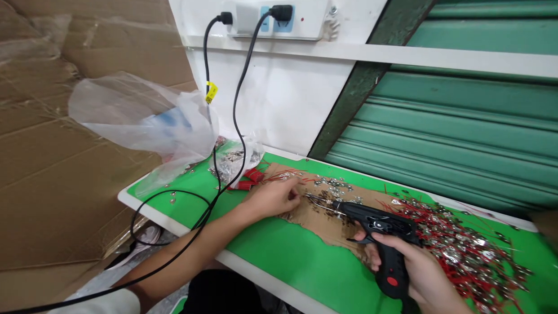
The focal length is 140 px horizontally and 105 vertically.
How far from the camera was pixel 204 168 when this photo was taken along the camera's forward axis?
408 millimetres

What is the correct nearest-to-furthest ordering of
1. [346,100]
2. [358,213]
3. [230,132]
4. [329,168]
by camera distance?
[358,213]
[346,100]
[329,168]
[230,132]

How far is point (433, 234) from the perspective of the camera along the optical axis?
1.030 feet

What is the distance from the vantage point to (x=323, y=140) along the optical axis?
43.2cm

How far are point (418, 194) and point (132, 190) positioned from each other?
778 millimetres

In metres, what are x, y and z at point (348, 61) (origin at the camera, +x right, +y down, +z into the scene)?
(0.122, -0.223, 0.261)

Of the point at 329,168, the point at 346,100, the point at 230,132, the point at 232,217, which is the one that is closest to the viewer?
the point at 232,217

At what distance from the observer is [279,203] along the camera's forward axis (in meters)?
0.28

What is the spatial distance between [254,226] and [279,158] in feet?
0.86

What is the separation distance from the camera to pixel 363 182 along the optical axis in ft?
1.40

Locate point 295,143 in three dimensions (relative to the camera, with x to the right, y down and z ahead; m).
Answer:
(0.054, -0.061, 0.488)

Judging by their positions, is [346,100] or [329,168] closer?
[346,100]

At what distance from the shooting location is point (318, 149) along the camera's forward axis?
0.47 meters

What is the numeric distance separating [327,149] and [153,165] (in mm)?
541

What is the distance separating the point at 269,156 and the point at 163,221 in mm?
351

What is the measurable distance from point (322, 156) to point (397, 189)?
0.23m

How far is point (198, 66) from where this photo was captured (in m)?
0.36

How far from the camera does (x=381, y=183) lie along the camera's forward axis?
0.43 m

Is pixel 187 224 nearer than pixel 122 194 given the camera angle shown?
Yes

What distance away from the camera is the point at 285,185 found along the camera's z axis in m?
0.30

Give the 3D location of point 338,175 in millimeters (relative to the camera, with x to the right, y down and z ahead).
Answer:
(175, 75, 436)

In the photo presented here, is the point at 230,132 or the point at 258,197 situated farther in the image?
the point at 230,132

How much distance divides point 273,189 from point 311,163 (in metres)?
0.21
